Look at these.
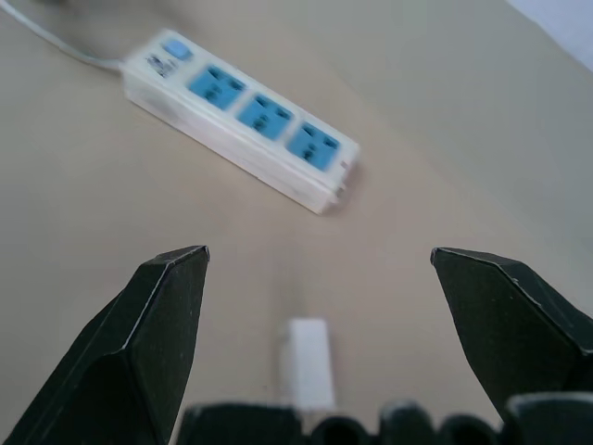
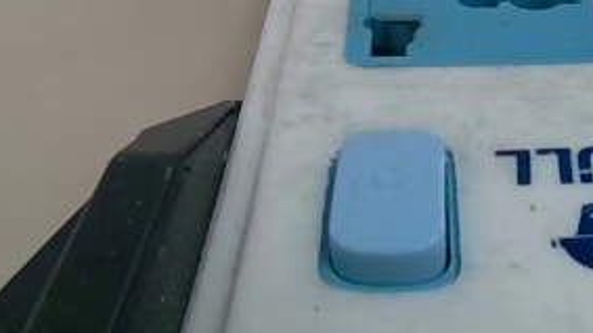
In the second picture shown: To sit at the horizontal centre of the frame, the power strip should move left.
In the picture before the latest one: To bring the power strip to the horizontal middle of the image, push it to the right.
